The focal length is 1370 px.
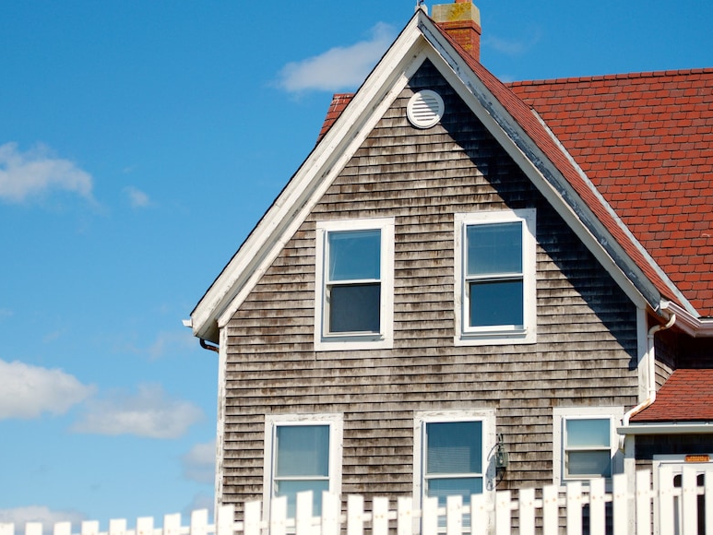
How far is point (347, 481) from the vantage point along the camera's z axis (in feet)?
60.1

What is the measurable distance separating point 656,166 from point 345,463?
22.6ft

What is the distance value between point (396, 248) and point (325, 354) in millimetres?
1756

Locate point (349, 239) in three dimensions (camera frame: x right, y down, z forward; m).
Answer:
(-0.10, -0.39, 19.20)

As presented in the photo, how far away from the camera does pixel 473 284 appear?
1864cm

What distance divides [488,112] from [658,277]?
3223mm

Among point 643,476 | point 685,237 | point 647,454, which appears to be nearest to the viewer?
point 643,476

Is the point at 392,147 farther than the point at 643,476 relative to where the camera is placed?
Yes

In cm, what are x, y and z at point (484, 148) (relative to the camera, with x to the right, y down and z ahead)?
(176, -163, 1888)

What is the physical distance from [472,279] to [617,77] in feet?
20.2

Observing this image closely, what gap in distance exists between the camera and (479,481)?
1791cm

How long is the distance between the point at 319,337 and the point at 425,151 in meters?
2.98

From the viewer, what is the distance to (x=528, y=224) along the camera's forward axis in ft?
60.7

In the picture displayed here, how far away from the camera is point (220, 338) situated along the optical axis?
1925 cm

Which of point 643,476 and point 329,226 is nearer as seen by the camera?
point 643,476

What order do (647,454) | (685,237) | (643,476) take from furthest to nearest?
(685,237), (647,454), (643,476)

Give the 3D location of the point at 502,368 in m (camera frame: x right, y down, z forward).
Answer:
(1.92, 1.33, 18.17)

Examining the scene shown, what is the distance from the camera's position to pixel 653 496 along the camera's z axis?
43.1 ft

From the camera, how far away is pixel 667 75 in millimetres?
22806

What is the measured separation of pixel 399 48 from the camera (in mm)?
19265

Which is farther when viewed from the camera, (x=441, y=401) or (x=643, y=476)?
(x=441, y=401)

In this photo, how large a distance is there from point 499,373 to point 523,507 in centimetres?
603

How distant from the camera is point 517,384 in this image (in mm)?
18044
